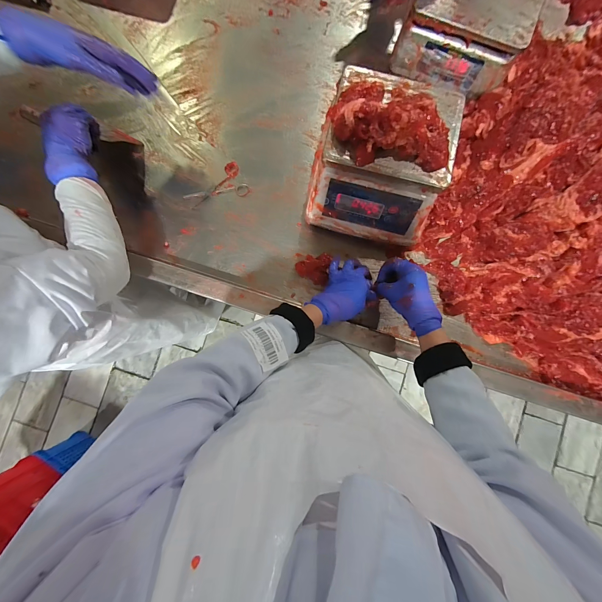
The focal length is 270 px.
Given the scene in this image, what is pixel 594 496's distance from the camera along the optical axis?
1.287 m

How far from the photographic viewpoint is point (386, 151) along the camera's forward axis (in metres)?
0.439

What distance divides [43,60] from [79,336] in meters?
0.444

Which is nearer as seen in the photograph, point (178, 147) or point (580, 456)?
point (178, 147)

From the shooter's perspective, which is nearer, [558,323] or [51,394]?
[558,323]

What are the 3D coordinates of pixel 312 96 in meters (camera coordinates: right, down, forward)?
(0.025, -0.458, 0.609)

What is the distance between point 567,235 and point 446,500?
0.598 metres

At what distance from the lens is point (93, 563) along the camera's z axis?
0.132 m

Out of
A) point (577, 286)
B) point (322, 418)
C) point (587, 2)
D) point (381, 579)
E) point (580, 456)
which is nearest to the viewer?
point (381, 579)

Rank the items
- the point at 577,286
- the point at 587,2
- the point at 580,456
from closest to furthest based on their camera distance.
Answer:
the point at 577,286 < the point at 587,2 < the point at 580,456

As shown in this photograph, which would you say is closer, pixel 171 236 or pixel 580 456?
pixel 171 236

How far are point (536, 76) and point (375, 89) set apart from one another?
39.3 cm

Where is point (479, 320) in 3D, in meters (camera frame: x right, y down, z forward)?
(0.359, 0.039, 0.548)

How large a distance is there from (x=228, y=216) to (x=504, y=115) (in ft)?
1.960

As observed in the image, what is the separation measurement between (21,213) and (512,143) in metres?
1.012

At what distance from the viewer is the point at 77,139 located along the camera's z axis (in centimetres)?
46.3

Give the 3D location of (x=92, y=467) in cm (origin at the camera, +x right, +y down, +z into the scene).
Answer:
(-15.1, 12.0, 19.7)

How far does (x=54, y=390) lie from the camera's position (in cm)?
138.7

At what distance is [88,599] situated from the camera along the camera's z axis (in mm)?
120

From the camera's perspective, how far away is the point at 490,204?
557mm

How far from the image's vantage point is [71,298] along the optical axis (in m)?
0.368

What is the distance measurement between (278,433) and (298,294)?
380 mm

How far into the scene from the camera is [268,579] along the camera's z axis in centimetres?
12.3
